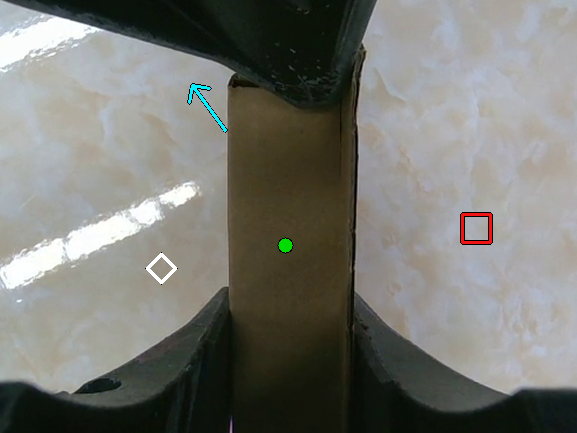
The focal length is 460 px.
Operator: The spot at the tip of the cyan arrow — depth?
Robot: About 24.5 cm.
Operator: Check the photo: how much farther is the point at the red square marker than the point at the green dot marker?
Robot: Close to 16.0 cm.
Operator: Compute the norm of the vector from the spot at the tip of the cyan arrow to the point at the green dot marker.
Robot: Somewhere around 15.7 cm.
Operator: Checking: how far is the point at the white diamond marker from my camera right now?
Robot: The camera is 24.2 cm from the point at the white diamond marker.
